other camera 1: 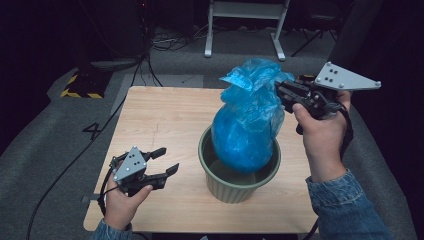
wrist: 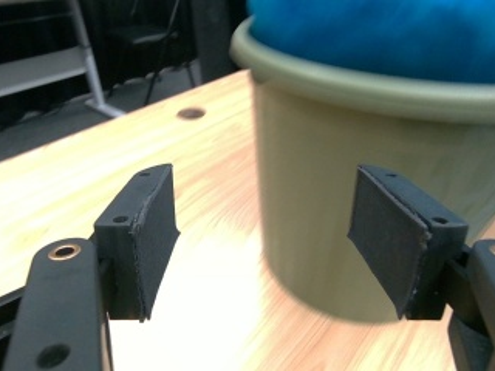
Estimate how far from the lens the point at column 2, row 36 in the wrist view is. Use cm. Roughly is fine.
Approx. 167 centimeters
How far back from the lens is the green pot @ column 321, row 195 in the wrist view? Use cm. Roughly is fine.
Approx. 21 centimeters
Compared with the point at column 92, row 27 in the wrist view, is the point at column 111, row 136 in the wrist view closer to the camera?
Yes
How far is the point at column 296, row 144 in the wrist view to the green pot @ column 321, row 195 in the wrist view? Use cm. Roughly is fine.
Approx. 4 centimeters
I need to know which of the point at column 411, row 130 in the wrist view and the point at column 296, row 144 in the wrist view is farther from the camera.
The point at column 296, row 144 in the wrist view
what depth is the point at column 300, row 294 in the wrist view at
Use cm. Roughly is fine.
Approx. 28 centimeters
